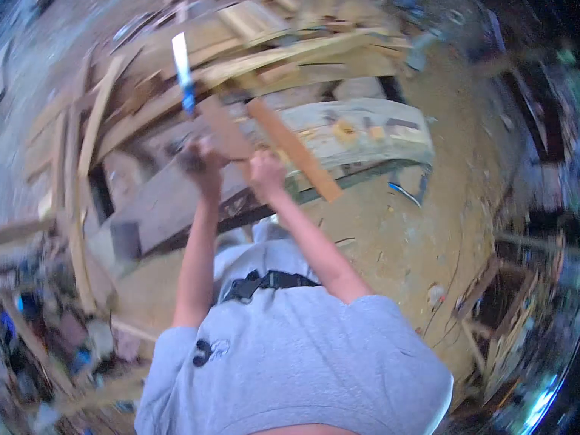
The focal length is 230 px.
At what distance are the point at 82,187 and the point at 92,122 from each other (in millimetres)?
193

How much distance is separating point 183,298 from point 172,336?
0.076 metres

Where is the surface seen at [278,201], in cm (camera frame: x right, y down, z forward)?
(-2.3, -3.2, 45.4)

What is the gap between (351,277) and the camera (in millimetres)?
347

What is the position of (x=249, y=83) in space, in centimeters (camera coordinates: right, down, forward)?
(-10.4, -37.8, 56.8)

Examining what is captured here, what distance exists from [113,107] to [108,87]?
7.0 centimetres

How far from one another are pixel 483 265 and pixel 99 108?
3.028 meters

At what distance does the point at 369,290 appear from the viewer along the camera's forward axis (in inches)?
13.65

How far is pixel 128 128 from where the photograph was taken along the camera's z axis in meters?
0.490

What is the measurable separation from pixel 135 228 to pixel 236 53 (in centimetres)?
54.4

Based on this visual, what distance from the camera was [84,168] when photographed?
0.455 metres

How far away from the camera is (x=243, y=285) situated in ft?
1.167

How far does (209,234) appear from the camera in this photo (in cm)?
35.4

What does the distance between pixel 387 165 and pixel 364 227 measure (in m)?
0.744

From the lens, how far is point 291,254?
0.447 meters

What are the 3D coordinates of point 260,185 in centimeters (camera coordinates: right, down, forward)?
(-6.0, -6.6, 47.1)

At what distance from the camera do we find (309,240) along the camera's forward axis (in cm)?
41.6

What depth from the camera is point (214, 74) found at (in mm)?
519
